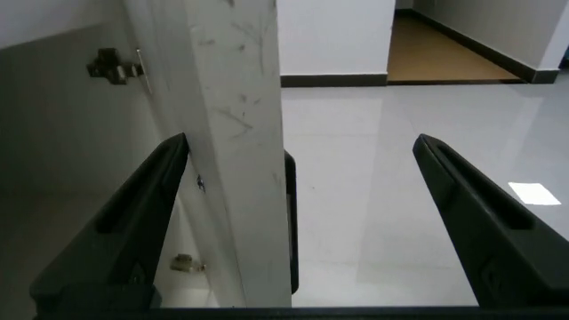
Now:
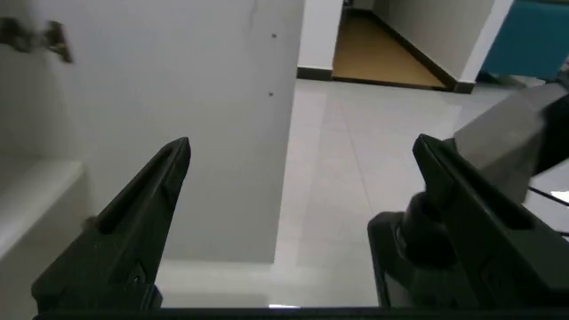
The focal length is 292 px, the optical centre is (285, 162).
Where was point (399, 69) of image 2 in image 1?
[459, 66]
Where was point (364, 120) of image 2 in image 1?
[433, 124]
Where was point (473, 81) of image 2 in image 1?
[556, 68]
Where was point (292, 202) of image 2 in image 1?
[373, 223]
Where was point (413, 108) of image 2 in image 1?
[487, 105]
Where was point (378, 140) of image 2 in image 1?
[455, 146]
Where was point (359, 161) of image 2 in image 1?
hidden
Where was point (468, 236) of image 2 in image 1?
on the gripper
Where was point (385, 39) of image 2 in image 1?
[434, 36]
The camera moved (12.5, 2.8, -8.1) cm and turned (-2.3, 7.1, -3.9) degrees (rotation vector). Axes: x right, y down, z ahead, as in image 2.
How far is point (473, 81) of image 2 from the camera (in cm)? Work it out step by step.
Match in image 1: (556, 68)
Lens distortion: small
With the camera's turn undone = (556, 68) rotated by (2.3, -7.1, 3.9) degrees = (503, 81)
Shift in x = 503 - 473 = 30 px
Pixels from centre = 503 - 285 = 218 px
Depth = (focal length * move right - pixels from centre * move ahead) / shift = (292 * 12.5 - 218 * (-8.1)) / 30 = (3650 - (-1765.8)) / 30 = 5415.8 / 30 = 180.5 cm
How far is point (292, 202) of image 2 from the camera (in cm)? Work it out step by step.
Match in image 1: (373, 223)
Lens distortion: small
With the camera's turn undone = (373, 223) rotated by (2.3, -7.1, 3.9) degrees = (331, 214)
Shift in x = 331 - 292 = 39 px
Pixels from centre = 331 - 285 = 46 px
Depth = (focal length * move right - pixels from centre * move ahead) / shift = (292 * 12.5 - 46 * (-8.1)) / 39 = (3650 - (-372.6)) / 39 = 4022.6 / 39 = 103.1 cm
